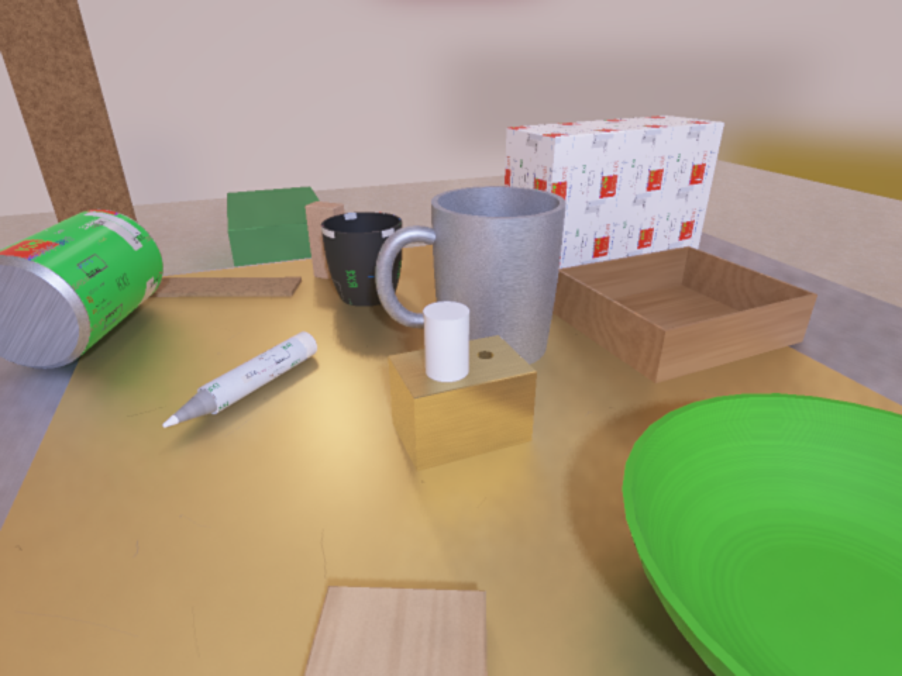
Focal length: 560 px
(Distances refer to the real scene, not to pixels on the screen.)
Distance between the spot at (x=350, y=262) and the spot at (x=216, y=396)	0.148 meters
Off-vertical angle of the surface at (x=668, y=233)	0 deg
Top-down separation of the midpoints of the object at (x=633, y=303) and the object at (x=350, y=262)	0.231 meters
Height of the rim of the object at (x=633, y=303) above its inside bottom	0.033 meters
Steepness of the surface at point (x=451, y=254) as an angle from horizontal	89 deg
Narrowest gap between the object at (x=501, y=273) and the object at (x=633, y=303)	0.025 meters
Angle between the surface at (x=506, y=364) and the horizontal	0 deg
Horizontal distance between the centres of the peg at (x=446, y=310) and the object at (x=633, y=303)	0.204 meters
